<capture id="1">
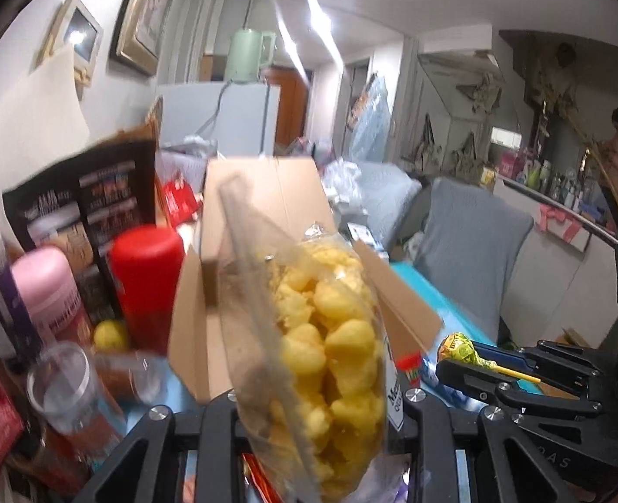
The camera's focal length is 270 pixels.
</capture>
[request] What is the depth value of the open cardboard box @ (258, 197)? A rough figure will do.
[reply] About 47 centimeters.
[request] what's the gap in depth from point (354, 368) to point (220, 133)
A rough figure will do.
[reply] By about 88 centimeters.
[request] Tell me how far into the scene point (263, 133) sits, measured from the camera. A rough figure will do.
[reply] 102 centimeters, roughly.
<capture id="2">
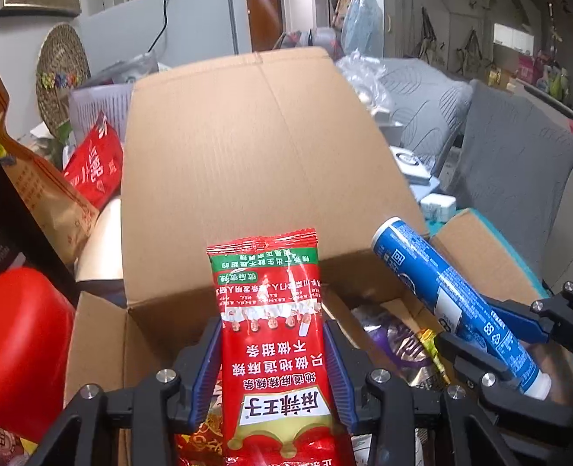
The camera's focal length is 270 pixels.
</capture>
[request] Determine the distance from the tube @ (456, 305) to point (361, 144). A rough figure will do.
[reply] About 15 centimeters, straight-line.
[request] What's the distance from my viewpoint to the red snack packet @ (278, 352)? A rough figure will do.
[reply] The depth is 10 centimeters.
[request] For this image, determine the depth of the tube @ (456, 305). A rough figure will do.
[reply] That's 11 centimeters.
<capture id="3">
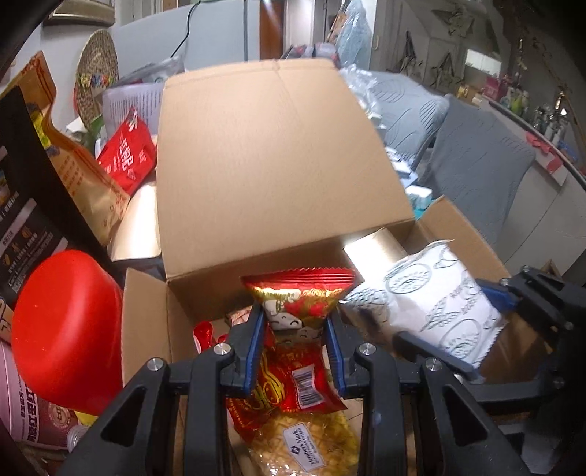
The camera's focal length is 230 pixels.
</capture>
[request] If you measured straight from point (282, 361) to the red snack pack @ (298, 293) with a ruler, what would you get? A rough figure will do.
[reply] ~6 centimeters
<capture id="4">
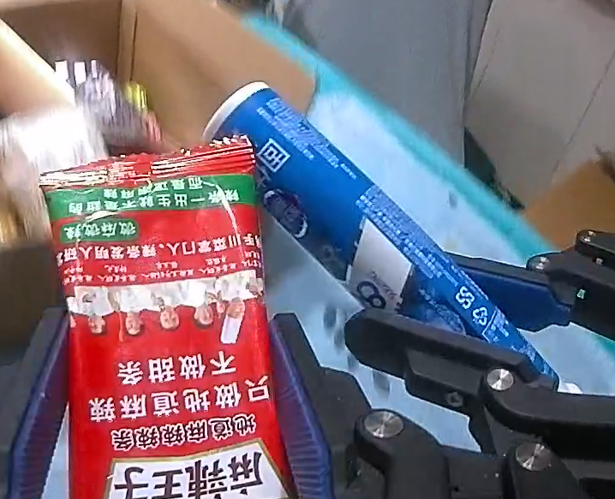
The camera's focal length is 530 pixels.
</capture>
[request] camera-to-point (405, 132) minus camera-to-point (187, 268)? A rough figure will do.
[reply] Looks like 38 centimeters.
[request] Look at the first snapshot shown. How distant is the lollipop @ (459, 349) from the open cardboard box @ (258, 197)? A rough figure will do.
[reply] 41 centimeters or so.
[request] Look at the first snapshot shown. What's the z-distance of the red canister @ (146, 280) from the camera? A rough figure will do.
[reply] I'd say 26 centimeters.
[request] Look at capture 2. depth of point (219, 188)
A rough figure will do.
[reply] Point (219, 188) sits about 19 centimeters away.
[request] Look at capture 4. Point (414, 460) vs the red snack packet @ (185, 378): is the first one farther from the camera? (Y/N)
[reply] N
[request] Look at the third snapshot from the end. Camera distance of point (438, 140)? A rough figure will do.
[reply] Roughly 45 centimeters from the viewpoint.
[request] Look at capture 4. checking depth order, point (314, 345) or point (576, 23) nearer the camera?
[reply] Should be point (314, 345).
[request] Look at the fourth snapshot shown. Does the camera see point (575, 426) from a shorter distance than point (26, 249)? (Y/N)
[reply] Y
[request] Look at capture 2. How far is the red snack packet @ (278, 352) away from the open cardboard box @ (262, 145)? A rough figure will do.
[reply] Approximately 16 centimeters.
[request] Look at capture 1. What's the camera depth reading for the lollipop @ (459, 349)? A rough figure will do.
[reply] It's 14 centimeters away.
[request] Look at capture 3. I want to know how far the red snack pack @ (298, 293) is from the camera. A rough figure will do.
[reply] I'd estimate 10 centimeters.
